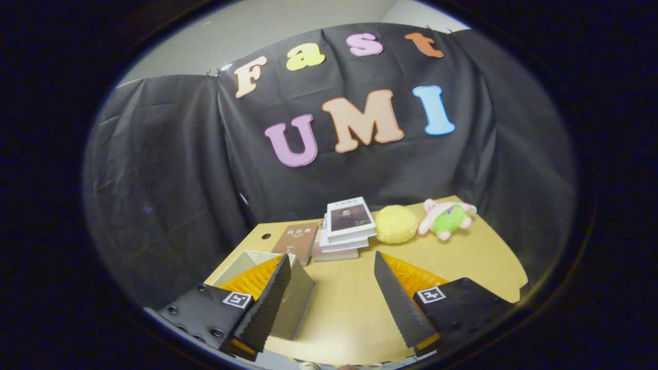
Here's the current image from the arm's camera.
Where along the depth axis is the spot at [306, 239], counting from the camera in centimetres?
66.7
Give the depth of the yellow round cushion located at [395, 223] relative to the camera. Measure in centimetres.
55.1
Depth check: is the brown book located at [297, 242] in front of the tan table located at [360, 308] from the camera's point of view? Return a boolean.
False
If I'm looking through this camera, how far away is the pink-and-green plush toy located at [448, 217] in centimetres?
48.4
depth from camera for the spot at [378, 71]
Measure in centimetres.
65.1
